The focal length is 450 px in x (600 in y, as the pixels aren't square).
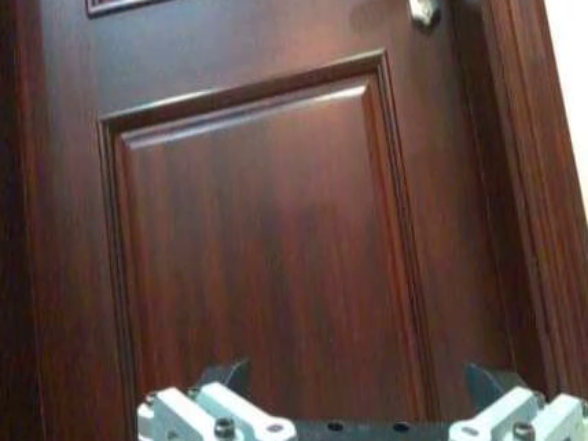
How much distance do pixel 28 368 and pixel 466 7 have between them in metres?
0.735

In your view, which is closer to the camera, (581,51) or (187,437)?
(187,437)

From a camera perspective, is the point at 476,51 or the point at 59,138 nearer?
the point at 476,51

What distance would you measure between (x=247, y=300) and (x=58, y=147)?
1.121ft

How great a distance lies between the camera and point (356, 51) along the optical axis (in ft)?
2.270

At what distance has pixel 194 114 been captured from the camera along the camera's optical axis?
70.6 centimetres

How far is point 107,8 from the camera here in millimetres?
738

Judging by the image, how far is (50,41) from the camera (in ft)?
2.421

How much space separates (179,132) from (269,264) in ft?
0.682

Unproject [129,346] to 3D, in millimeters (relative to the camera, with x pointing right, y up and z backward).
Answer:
(-238, -140, -678)

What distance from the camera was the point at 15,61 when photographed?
2.397 ft

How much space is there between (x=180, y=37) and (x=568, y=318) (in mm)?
627

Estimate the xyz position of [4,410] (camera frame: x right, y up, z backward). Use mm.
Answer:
(-373, -185, -614)

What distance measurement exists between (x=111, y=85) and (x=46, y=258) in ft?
0.717

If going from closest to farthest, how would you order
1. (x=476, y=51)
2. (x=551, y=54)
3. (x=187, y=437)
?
(x=187, y=437), (x=551, y=54), (x=476, y=51)

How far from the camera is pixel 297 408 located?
25.36 inches

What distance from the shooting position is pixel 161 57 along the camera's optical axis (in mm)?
720

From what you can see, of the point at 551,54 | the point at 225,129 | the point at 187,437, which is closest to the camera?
the point at 187,437

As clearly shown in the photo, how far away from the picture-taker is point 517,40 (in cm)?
55.1

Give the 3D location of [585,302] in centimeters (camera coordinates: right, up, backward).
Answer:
(35.2, -7.5, -50.6)

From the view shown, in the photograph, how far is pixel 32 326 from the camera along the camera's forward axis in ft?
2.240

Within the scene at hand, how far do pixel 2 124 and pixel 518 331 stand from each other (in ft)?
2.495

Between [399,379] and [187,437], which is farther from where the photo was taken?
[399,379]
